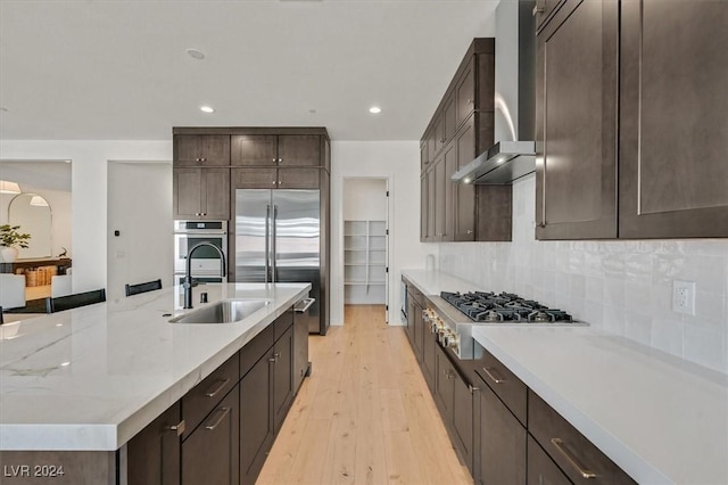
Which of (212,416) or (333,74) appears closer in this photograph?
(212,416)

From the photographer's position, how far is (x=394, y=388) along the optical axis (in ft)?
10.2

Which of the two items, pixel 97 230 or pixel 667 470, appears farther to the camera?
pixel 97 230

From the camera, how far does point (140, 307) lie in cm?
195

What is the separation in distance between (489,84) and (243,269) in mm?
3700

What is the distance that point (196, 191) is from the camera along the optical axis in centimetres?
480

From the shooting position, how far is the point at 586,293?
1.70 meters

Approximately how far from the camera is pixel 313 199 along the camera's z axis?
475 cm

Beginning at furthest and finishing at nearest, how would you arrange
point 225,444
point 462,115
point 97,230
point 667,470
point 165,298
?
1. point 97,230
2. point 462,115
3. point 165,298
4. point 225,444
5. point 667,470

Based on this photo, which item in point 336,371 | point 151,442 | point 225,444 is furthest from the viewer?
point 336,371

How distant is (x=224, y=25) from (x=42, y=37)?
143 centimetres

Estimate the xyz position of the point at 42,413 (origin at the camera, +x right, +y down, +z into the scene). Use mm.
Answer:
(-706, 376, 766)

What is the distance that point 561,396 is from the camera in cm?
92

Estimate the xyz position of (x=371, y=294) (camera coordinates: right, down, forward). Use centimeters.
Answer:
(15, 104, 704)

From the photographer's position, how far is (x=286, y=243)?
4734 mm

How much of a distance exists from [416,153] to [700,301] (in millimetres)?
4440

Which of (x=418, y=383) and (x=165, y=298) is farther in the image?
(x=418, y=383)

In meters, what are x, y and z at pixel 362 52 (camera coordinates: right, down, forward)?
(-0.01, -1.52, 2.79)

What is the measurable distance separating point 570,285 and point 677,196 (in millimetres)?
1107

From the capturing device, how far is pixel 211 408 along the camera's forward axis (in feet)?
4.04

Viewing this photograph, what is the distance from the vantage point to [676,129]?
85 centimetres

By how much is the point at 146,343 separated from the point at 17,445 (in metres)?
0.57

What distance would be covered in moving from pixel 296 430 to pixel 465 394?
49.9 inches
